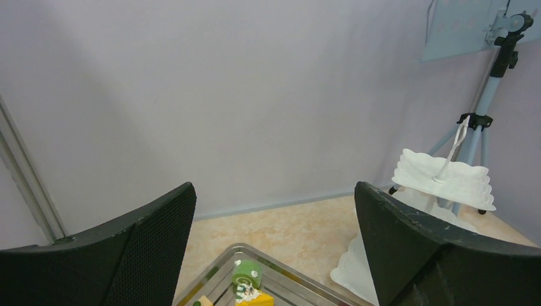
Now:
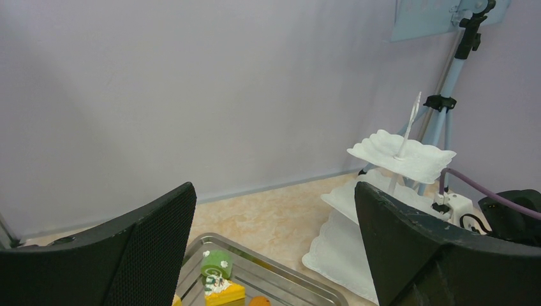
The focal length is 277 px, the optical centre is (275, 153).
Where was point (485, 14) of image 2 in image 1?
[522, 33]
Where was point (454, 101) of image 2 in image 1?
[490, 119]
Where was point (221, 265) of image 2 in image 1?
[251, 275]
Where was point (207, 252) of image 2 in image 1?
[238, 262]
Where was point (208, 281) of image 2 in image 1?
[239, 289]
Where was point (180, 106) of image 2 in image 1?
[217, 122]
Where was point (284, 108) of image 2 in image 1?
[315, 124]
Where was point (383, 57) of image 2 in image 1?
[415, 75]
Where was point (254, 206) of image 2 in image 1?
[284, 219]
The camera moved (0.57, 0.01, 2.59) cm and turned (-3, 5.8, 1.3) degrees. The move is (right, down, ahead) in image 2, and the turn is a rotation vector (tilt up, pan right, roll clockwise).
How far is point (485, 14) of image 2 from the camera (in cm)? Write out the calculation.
Same point in image 1: (522, 33)
Lens distortion: small
Corrected for the turn = (522, 33) rotated by (3, -5.8, -1.3) degrees = (478, 21)
Disparity in x = 478 - 485 = -7 px, too small to triangulate
Depth ~ 51.9 cm
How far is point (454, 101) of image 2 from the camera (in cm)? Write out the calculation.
Same point in image 1: (490, 119)
Lens distortion: small
Corrected for the turn = (490, 119) rotated by (3, -5.8, -1.3) degrees = (449, 103)
Disparity in x = 449 - 454 = -5 px, too small to triangulate
Depth ~ 62.7 cm
